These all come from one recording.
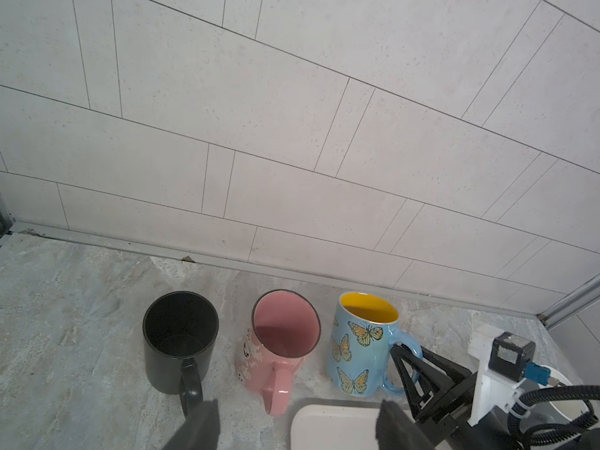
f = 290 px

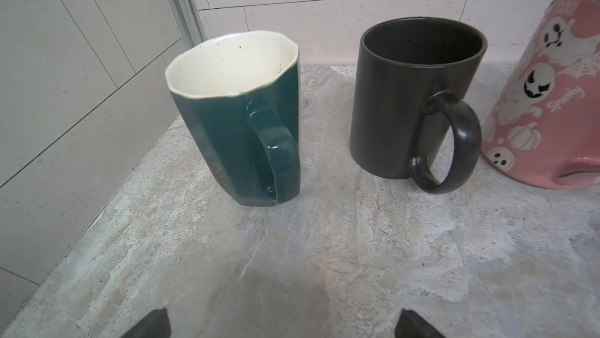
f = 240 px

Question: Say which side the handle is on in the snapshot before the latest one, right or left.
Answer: Left

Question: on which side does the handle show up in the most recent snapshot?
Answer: Right

